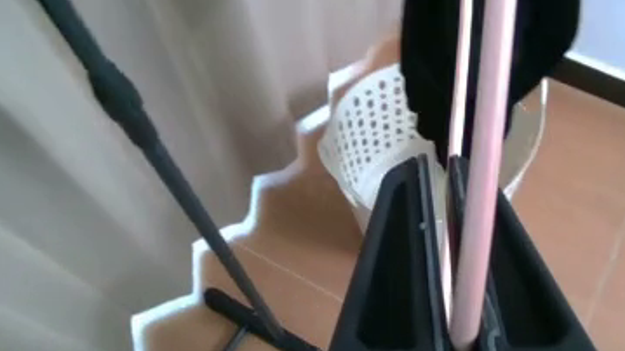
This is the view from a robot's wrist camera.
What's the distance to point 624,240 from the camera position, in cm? 120.3
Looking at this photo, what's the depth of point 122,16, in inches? 31.4
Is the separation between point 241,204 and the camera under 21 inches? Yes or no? no
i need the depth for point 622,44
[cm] 127.4
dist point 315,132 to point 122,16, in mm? 716
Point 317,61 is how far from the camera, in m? 1.334
